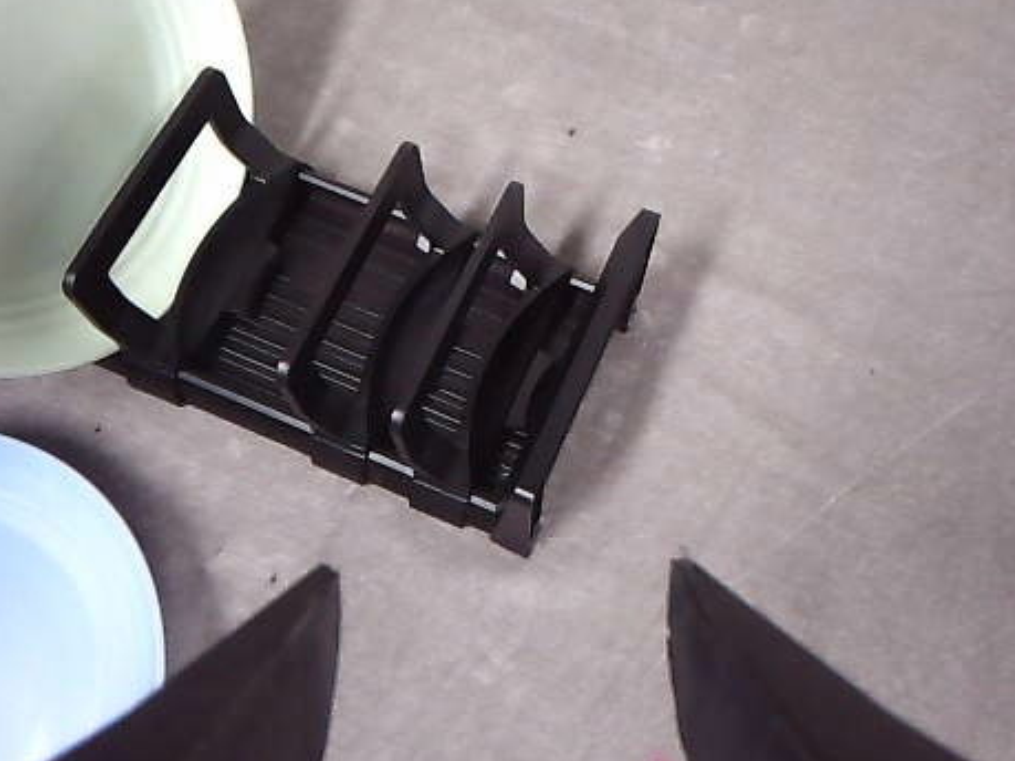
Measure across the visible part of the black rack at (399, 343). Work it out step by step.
Real size ≈ 17.9 cm
Opposite edges: (122, 187), (586, 383)
Apparent size = sqrt((586 - 122)^2 + (383 - 187)^2) = 504 px
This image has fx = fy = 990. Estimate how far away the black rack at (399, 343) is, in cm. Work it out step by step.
Distance = focal length * real size / apparent size = 990 * 17.9 / 504 = 35.2 cm
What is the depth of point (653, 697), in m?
0.36
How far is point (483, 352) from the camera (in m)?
0.39
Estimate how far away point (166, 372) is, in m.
0.39
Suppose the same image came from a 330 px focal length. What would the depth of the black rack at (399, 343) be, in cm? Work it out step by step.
Distance = focal length * real size / apparent size = 330 * 17.9 / 504 = 11.7 cm
